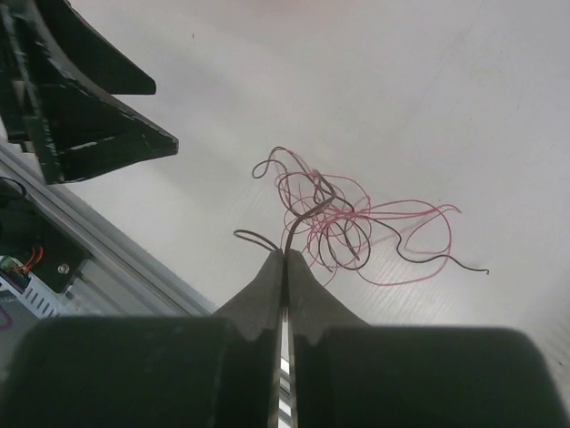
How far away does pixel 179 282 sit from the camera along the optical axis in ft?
1.518

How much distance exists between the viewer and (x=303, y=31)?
1.526ft

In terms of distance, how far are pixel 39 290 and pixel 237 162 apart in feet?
1.090

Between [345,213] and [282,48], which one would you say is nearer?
[345,213]

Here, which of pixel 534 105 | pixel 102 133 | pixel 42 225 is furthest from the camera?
pixel 42 225

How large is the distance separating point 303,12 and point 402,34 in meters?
0.131

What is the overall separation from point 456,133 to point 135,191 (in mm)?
417

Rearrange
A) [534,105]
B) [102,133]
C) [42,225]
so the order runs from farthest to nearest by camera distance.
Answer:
[42,225], [534,105], [102,133]

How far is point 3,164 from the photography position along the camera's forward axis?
1.689 feet

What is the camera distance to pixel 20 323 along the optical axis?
49.6cm

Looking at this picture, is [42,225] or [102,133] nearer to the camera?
[102,133]

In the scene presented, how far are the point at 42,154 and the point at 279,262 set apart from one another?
172 mm

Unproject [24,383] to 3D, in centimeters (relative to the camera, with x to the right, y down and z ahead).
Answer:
(-2.2, 1.4, 3.0)

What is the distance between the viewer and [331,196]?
441mm

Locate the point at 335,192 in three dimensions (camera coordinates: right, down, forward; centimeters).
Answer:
(6.4, -2.7, 44.0)

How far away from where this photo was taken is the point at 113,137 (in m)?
0.230

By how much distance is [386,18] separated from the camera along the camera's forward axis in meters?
0.449

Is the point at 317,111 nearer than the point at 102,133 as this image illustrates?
No

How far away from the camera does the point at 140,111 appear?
19.26 inches

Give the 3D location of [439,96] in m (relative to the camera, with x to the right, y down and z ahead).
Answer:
(0.189, -0.143, 0.432)

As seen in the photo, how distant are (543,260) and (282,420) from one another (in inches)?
16.62

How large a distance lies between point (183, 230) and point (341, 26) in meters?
0.333

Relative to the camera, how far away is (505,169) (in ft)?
1.357
